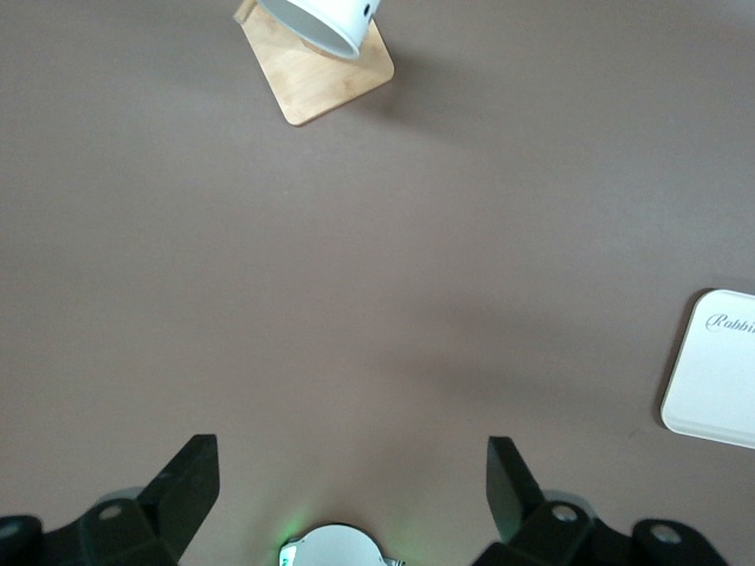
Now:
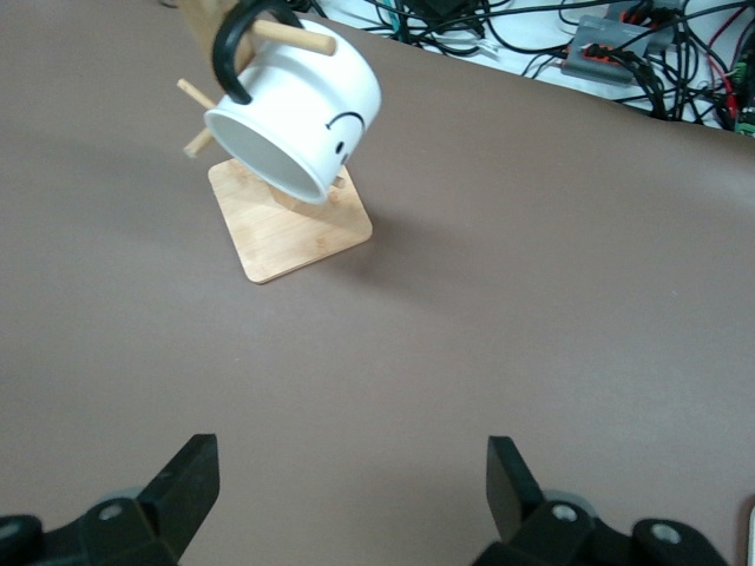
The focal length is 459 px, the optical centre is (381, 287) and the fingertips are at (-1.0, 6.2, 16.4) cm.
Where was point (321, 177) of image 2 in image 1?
[352, 38]
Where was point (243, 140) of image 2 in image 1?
[283, 7]
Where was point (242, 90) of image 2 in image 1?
out of view
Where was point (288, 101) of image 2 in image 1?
out of view
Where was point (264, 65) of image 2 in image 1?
out of view
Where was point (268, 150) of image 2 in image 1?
[304, 14]
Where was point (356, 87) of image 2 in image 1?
out of view
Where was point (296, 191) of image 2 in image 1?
[329, 48]
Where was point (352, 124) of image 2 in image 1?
out of view
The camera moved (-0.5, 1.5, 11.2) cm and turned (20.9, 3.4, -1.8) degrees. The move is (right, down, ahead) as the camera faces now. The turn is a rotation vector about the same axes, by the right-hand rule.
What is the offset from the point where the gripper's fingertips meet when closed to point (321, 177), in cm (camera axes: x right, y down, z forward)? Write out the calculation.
In image 1: (352, 38)
Lens distortion: small
With the camera's turn undone = (352, 38) rotated by (-20.9, -3.4, 1.8) degrees = (334, 224)
Shift in y = 224 - 177 = 47 px
Pixels from centre = 224 - 287 = -63 px
Depth = (focal length * move down - pixels from centre * move ahead) / shift = (459 * 1.5 - (-63) * 11.2) / 47 = (688.5 - (-705.6)) / 47 = 1394.1 / 47 = 29.7 cm
Right of the camera = (x - centre x) * depth / focal length = (321 - 381) * 29.7 / 459 = -3.9 cm
Down from the camera = (y - centre y) * depth / focal length = (177 - 287) * 29.7 / 459 = -7.1 cm
From the fingertips = (right, down, depth) - fingertips = (-3.9, -7.1, 29.7) - (-1.0, 6.2, 16.4) = (-2.9, -13.3, 13.3) cm
Between the fingers? no
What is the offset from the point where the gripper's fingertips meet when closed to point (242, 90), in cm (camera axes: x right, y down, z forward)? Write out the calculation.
In image 1: out of view, so can't triangulate
Depth by eye: about 26.7 cm
Right of the camera: about -8.2 cm
Down from the camera: about -11.6 cm
From the fingertips = (right, down, depth) - fingertips = (-8.2, -11.6, 26.7) - (-1.0, 6.2, 16.4) = (-7.2, -17.8, 10.3) cm
Between the fingers? no
